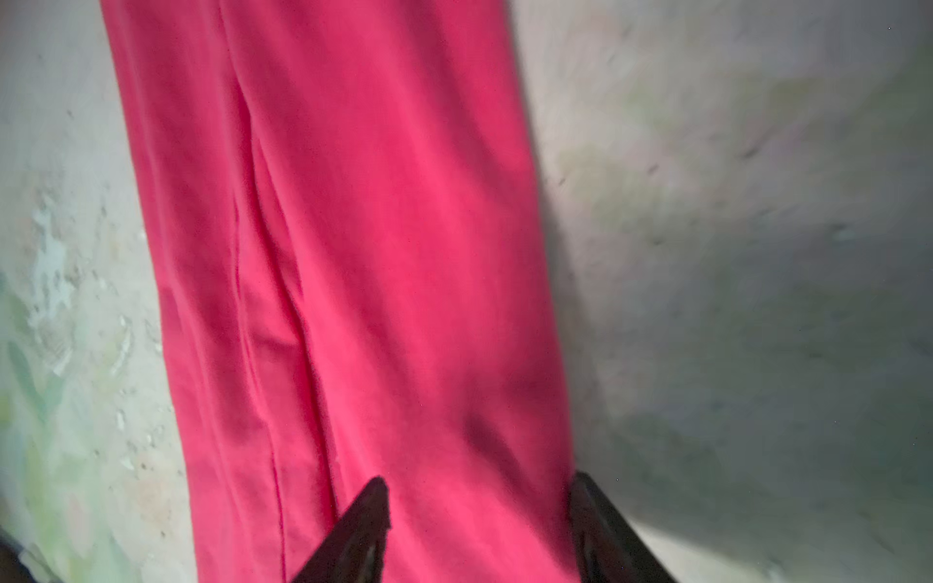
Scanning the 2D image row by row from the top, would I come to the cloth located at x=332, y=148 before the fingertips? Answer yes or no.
Yes.
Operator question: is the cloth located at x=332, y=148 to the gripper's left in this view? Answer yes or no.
Yes.
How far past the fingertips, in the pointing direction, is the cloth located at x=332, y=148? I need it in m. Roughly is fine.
That'd be 0.06 m.
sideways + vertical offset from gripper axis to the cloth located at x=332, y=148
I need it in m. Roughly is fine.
Shift 0.05 m left and 0.08 m up.
